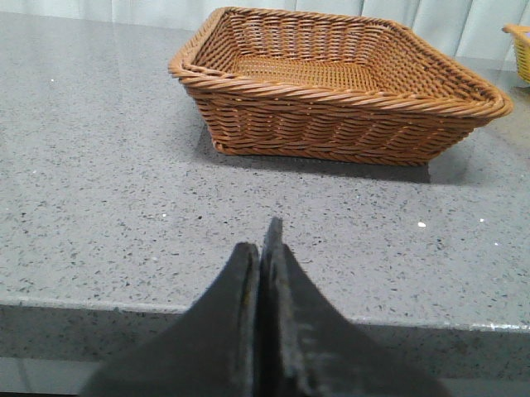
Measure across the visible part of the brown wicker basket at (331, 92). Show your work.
True size ≈ 23.0 cm
Edge pixels: (173, 77), (508, 97)
Size in the image = √((508 - 173)² + (97 - 77)²) = 336 px
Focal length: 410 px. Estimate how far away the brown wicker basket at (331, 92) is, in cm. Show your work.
Distance from the camera = focal length × true size / size in the image = 410 × 23.0 / 336 = 28.1 cm
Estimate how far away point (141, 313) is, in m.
0.181
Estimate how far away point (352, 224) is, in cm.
25.0
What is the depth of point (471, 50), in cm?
75.5
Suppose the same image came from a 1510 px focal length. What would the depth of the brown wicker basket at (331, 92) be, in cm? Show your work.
Distance from the camera = focal length × true size / size in the image = 1510 × 23.0 / 336 = 103.4 cm
